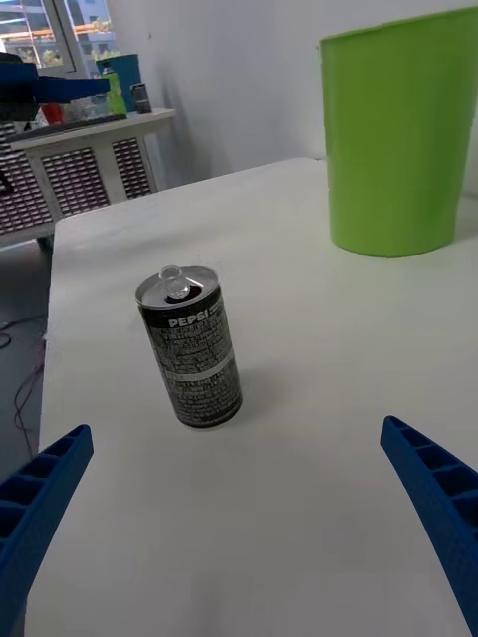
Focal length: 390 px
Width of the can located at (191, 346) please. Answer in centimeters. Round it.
approx. 5 centimeters
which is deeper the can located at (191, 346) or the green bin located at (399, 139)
the green bin
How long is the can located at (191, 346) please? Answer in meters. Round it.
approx. 0.11 meters
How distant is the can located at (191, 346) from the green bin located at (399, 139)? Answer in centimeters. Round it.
approx. 31 centimeters
